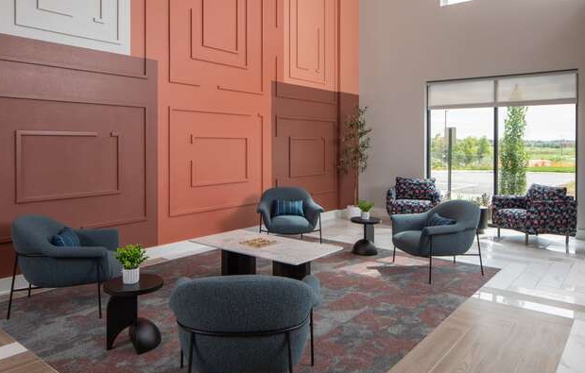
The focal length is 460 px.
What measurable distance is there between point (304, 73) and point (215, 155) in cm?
251

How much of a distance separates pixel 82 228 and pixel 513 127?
6628mm

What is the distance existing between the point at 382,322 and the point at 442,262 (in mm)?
2113

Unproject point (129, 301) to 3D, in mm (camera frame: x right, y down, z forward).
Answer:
(-1167, 823, 3275)

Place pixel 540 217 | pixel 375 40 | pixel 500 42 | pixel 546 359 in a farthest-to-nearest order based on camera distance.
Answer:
1. pixel 375 40
2. pixel 500 42
3. pixel 540 217
4. pixel 546 359

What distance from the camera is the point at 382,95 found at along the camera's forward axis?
8.84m

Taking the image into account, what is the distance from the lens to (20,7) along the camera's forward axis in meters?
4.27

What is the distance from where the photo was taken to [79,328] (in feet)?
11.6

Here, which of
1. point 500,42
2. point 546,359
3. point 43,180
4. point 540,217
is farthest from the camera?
point 500,42

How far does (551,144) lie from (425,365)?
18.6ft

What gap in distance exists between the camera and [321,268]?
17.3 ft

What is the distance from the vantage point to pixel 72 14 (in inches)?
184

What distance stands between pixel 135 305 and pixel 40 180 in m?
2.03

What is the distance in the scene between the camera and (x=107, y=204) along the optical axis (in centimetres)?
510

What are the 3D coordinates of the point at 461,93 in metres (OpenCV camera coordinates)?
(2.95, -1.63, 8.01)

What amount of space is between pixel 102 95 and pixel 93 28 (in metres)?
0.70

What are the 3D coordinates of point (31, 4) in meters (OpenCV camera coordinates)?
(-2.49, -1.74, 4.35)

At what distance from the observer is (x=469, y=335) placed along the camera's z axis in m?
3.42

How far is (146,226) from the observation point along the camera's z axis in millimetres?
5516

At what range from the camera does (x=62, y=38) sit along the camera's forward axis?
4.62 meters

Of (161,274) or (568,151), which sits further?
(568,151)

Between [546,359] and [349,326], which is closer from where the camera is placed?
[546,359]

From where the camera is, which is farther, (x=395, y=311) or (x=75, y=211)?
(x=75, y=211)
